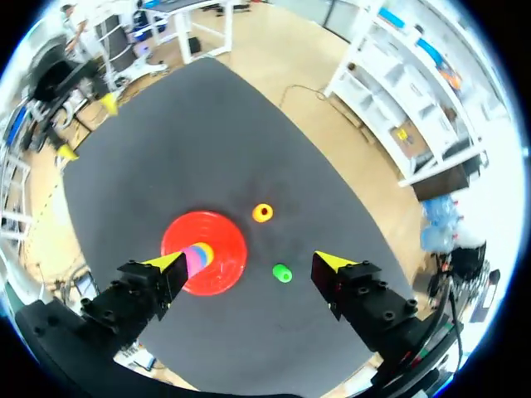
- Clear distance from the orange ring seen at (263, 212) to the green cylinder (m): 0.088 m
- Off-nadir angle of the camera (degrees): 14°
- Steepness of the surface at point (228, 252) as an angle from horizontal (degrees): 2°
